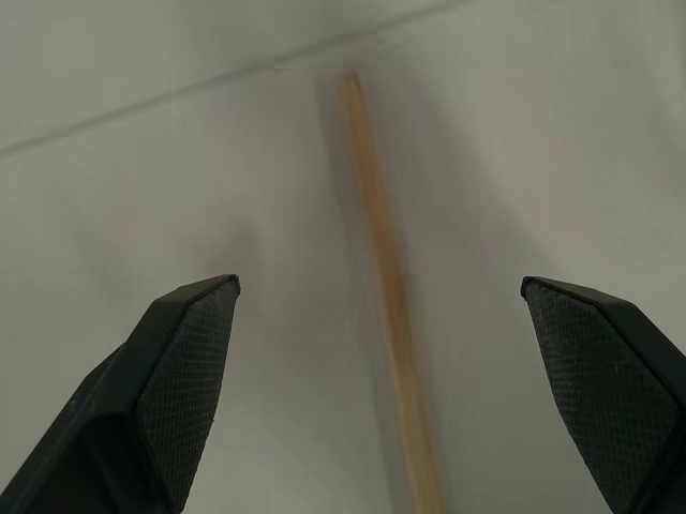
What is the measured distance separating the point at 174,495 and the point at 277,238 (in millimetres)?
79

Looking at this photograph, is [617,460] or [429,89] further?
[429,89]

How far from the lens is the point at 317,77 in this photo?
0.139 m

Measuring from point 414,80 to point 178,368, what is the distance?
0.115m

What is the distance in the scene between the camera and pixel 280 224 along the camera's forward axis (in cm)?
13.2

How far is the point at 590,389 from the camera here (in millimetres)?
76

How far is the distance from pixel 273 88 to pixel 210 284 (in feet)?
0.261

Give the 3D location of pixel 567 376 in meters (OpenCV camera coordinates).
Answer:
(0.045, 0.024, 0.084)

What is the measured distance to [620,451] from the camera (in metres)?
0.067

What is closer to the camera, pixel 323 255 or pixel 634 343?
pixel 634 343

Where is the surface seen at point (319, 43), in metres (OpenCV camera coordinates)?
(-0.008, -0.072, 0.140)

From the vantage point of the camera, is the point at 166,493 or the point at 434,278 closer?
the point at 166,493

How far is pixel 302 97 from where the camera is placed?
0.139 meters

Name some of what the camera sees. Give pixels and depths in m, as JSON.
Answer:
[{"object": "stick", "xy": [391, 312], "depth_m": 0.126}]

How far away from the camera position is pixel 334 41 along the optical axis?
140 millimetres

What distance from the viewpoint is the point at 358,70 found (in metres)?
0.139

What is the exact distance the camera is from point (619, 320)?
0.071 meters

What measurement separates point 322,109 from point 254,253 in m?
0.052
